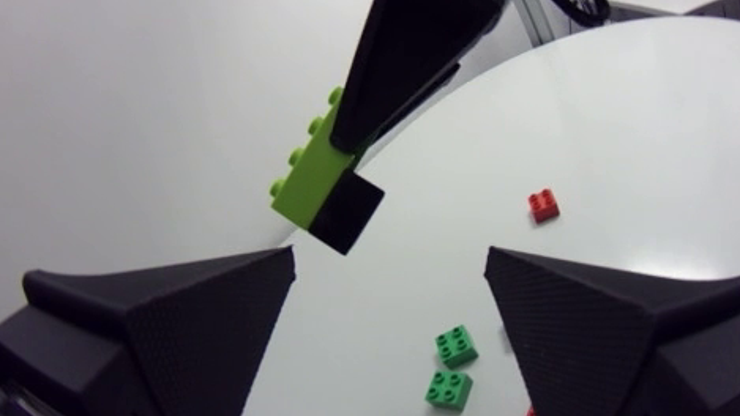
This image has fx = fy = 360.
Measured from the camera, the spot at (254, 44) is 66.5 cm away.
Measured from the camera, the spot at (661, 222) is 27.6 cm away.
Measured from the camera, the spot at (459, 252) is 43.5 cm away.
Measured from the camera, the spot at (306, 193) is 14.6 cm away.
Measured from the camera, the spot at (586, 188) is 38.2 cm away.
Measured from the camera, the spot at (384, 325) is 41.0 cm away.
